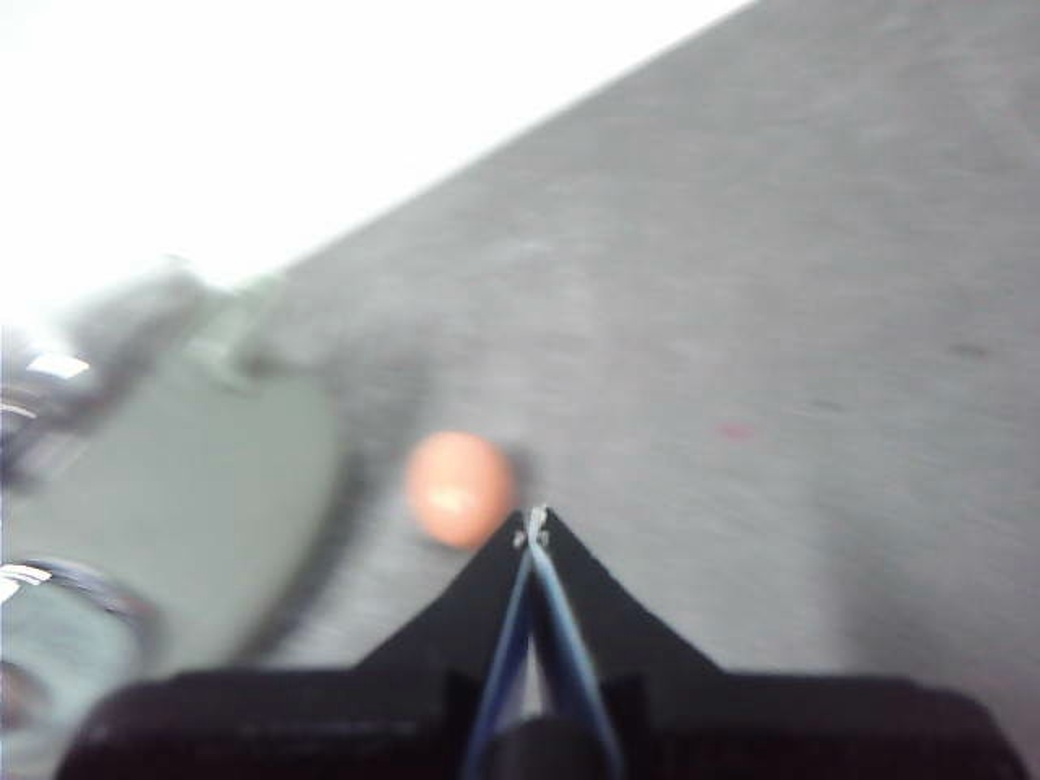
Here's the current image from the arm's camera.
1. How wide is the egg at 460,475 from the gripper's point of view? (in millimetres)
48
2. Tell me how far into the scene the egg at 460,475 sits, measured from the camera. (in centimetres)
31.8
